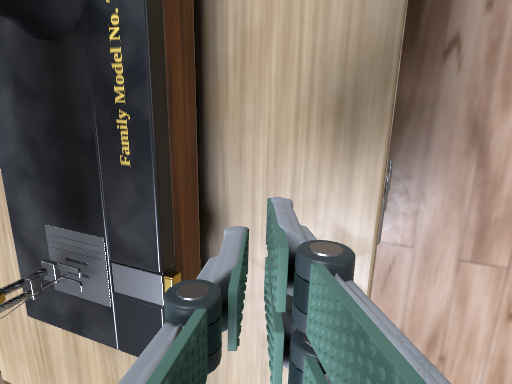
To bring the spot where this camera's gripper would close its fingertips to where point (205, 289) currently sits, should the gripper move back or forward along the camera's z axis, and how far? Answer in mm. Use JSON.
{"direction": "back", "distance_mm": 51}

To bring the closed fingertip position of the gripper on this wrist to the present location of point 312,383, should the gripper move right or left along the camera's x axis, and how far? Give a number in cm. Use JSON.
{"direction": "right", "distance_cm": 1.7}

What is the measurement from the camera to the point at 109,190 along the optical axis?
267 millimetres

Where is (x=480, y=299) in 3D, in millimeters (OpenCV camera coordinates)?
(685, 328, 1055)

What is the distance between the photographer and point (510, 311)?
103.1cm

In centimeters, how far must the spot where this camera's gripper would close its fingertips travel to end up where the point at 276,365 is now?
5.0

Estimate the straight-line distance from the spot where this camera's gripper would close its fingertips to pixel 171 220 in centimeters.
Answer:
12.0

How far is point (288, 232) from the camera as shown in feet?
0.441

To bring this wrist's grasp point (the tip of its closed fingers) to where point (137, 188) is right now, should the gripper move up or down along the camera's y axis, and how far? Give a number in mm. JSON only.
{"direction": "up", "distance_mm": 40}

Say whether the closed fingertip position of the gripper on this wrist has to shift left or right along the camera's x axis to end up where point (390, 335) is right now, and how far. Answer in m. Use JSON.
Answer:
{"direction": "right", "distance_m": 0.028}

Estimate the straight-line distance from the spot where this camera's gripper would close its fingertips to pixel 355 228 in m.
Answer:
0.126

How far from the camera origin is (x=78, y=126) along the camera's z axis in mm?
263

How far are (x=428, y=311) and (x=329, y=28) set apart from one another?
1.137m

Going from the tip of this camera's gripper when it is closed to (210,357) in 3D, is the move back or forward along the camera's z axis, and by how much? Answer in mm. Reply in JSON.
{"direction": "back", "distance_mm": 54}

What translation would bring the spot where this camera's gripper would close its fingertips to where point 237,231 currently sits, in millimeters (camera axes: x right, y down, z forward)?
(-10, -17, 7)

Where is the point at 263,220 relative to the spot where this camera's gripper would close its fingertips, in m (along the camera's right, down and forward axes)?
(0.006, -0.012, 0.129)

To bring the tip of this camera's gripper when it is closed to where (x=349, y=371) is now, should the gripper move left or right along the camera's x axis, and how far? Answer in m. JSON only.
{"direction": "right", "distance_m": 0.022}

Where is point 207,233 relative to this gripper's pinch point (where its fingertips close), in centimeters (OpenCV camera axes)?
(-4.6, 0.2, 15.5)

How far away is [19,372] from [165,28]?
57.0 centimetres

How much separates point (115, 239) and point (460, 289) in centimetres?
112.0
